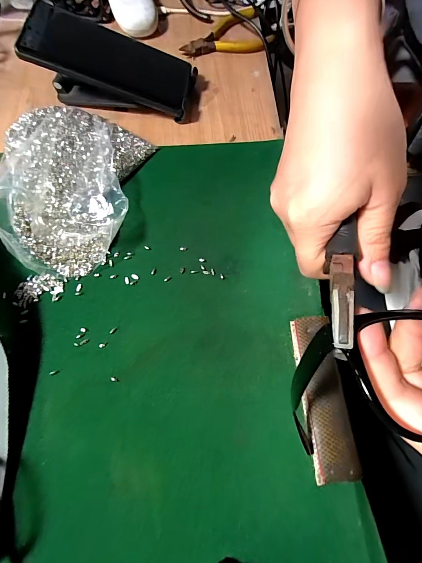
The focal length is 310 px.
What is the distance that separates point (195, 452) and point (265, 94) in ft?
1.247

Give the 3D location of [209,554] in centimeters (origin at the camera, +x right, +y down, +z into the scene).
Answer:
(-0.1, 18.4, 22.6)

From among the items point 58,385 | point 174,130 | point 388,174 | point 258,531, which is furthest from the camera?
point 174,130

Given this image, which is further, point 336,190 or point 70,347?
point 70,347

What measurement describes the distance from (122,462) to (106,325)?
4.11 inches

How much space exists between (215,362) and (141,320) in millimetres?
74

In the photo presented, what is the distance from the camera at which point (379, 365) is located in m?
0.134

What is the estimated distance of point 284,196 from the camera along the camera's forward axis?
0.151 metres

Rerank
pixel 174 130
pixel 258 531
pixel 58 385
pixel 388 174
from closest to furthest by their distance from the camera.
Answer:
pixel 388 174 < pixel 258 531 < pixel 58 385 < pixel 174 130

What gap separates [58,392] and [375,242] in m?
0.254

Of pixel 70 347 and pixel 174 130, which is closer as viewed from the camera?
pixel 70 347

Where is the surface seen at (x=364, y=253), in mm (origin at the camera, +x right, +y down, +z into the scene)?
(76, -14, 150)

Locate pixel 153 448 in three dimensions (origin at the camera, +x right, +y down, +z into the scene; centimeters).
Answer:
(-4.4, 12.6, 24.9)

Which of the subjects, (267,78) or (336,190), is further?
(267,78)

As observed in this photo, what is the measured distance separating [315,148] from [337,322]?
8.0cm

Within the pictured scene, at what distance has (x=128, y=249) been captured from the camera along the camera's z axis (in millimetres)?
294

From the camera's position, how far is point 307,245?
152 millimetres

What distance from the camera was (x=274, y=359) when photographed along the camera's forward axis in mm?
263

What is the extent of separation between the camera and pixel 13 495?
0.242 m

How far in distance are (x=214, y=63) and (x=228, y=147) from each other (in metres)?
0.134

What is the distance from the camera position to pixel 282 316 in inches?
10.73

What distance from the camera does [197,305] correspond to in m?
0.278

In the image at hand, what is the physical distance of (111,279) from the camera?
0.941 feet
